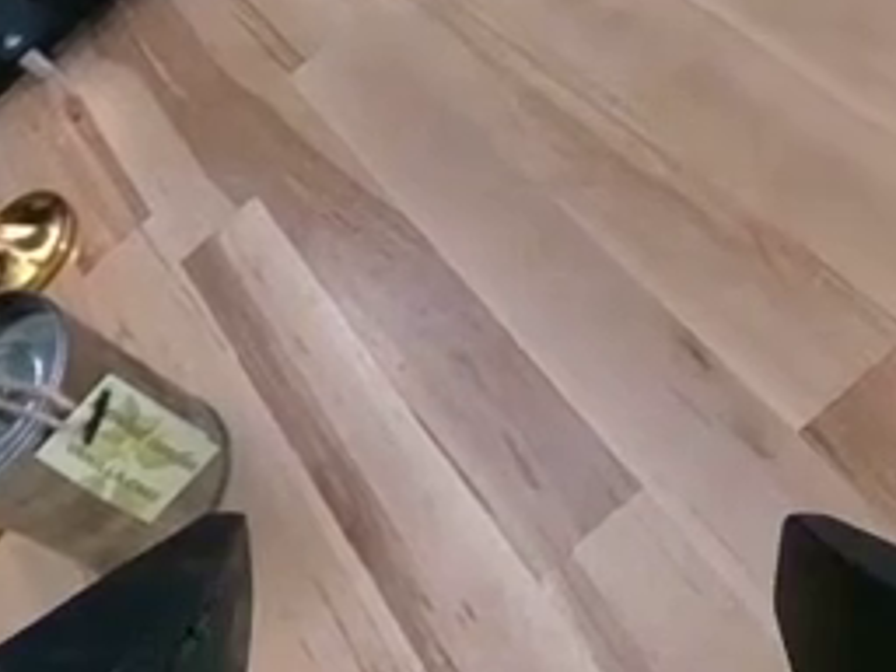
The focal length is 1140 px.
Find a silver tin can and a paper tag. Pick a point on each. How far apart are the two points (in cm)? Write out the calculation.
Silver tin can: pixel (50, 435), depth ≈ 35.8 cm
Paper tag: pixel (145, 460), depth ≈ 37.6 cm
Difference in the image plane ≈ 2.7 cm
Depth difference = 37.6 - 35.8 = 1.8 cm
Distance = √(difference in the image plane² + depth difference²) = √(2.7² + 1.8²) = 3.2 cm
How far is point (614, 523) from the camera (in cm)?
34.8
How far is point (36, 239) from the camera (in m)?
0.552
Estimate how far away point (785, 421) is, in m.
0.337
